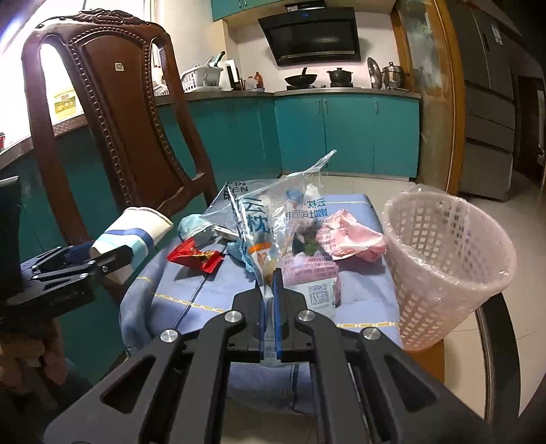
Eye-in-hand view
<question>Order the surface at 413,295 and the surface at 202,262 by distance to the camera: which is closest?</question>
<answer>the surface at 413,295</answer>
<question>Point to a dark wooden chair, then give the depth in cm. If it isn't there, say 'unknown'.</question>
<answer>113,112, 26 cm</answer>
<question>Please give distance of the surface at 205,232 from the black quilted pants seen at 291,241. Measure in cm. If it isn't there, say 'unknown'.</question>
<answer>unknown</answer>
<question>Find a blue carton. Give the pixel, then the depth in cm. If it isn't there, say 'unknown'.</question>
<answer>unknown</answer>
